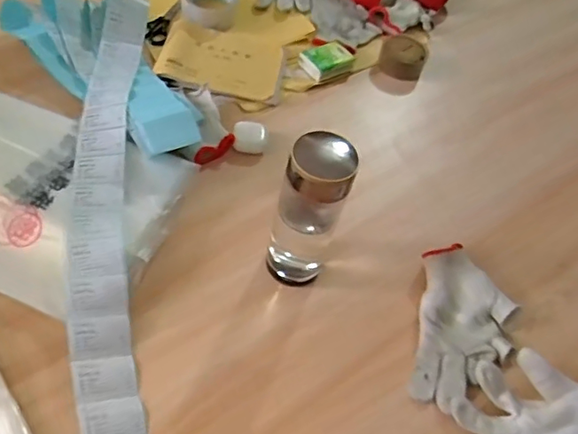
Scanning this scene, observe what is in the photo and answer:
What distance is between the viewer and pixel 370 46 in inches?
34.27

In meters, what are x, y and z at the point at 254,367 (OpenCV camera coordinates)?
(-0.036, 0.154, 0.567)

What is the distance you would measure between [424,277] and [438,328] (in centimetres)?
6.9

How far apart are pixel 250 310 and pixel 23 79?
460 millimetres

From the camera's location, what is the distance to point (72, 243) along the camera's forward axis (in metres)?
0.565

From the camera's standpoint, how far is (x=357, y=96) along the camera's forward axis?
0.821 meters

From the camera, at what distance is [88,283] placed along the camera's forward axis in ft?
1.806

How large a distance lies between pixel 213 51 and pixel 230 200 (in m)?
0.283

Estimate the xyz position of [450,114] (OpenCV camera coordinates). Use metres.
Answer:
(0.236, -0.151, 0.805)

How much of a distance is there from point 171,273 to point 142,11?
425 millimetres

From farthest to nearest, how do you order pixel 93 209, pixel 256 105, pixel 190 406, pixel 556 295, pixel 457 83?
pixel 457 83, pixel 256 105, pixel 556 295, pixel 93 209, pixel 190 406

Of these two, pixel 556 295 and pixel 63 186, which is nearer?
pixel 63 186

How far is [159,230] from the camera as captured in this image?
1.998ft

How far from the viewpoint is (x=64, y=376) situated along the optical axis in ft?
1.722

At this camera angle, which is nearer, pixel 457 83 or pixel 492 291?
pixel 492 291

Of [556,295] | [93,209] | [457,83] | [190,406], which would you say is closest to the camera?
[190,406]

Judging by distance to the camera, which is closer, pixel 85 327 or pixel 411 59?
pixel 85 327

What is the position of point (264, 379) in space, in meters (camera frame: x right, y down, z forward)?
(-0.025, 0.164, 0.561)

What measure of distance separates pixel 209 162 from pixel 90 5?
0.329 meters

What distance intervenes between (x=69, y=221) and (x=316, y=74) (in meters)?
0.430

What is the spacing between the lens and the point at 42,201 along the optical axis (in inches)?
23.39

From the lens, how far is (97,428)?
0.489m

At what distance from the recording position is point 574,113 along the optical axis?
114.7 centimetres
